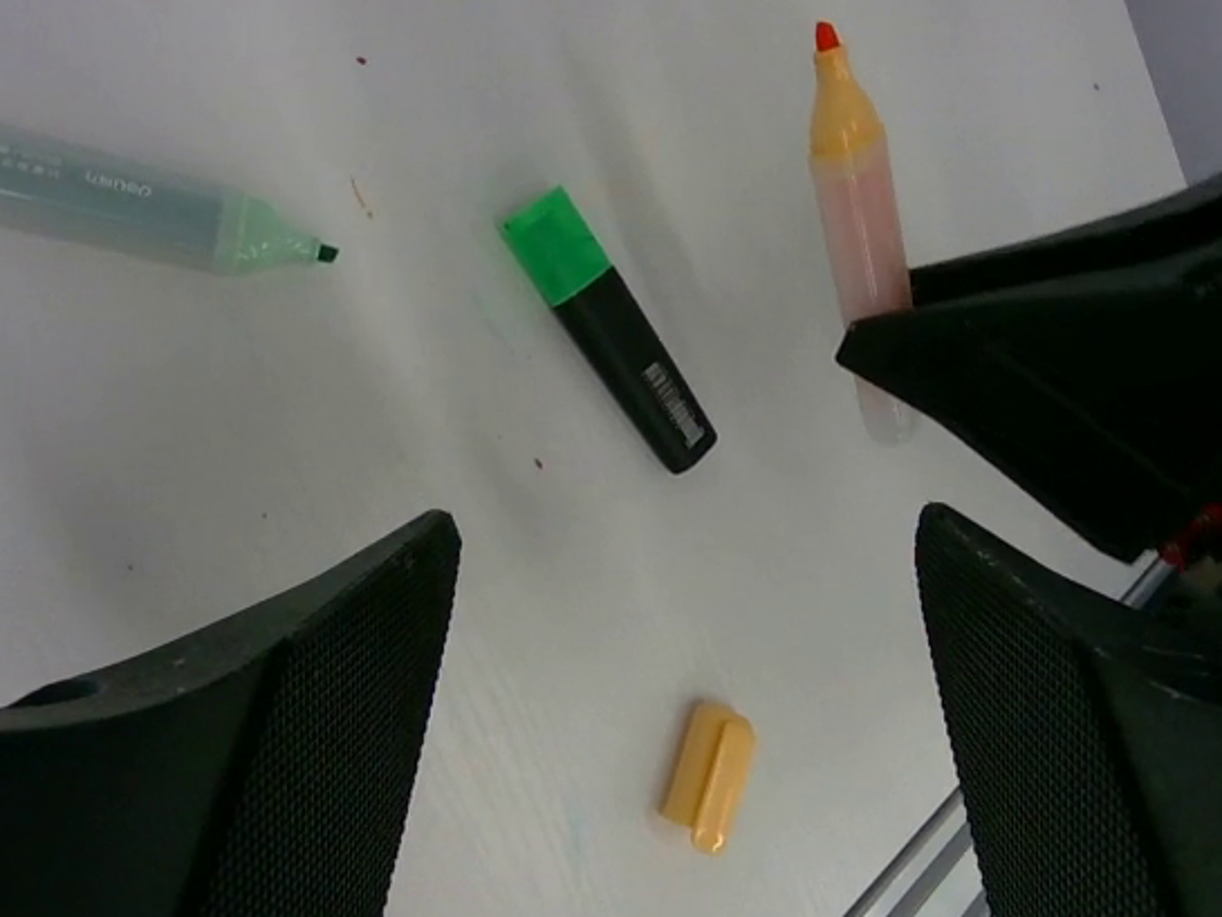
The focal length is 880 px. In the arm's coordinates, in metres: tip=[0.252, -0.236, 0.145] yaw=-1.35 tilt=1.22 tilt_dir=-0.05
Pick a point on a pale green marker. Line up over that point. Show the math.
Pale green marker: pixel (28, 182)
Where the gripper would land: (412, 574)
Error right in the picture ≈ -0.105 m
Error up in the picture ≈ 0.087 m
Picture right, in the arm's axes = (cos(yaw), sin(yaw)) = (cos(-1.35), sin(-1.35)) = (0.219, -0.976)
Picture up, in the arm's axes = (-sin(yaw), cos(yaw)) = (0.976, 0.219)
Move = error right * picture right + error up * picture up = -0.105 * (0.219, -0.976) + 0.087 * (0.976, 0.219) = (0.062, 0.122) m
New position = tip + move = (0.252, -0.236) + (0.062, 0.122) = (0.314, -0.114) m
Distance to move = sqrt(0.062^2 + 0.122^2) = 0.137 m
Already lined up (within 0.02 m)? 0.137 >= 0.02, so no
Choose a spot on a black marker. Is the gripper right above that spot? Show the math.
Black marker: pixel (550, 238)
Where the gripper would land: (412, 574)
Error right in the picture ≈ 0.030 m
Error up in the picture ≈ 0.108 m
Picture right, in the arm's axes = (cos(yaw), sin(yaw)) = (cos(-1.35), sin(-1.35)) = (0.219, -0.976)
Picture up, in the arm's axes = (-sin(yaw), cos(yaw)) = (0.976, 0.219)
Move = error right * picture right + error up * picture up = 0.030 * (0.219, -0.976) + 0.108 * (0.976, 0.219) = (0.112, -0.006) m
New position = tip + move = (0.252, -0.236) + (0.112, -0.006) = (0.364, -0.242) m
Distance to move = sqrt(0.112^2 + (-0.006)^2) = 0.112 m
Lined up (within 0.02 m)? 0.112 >= 0.02, so no
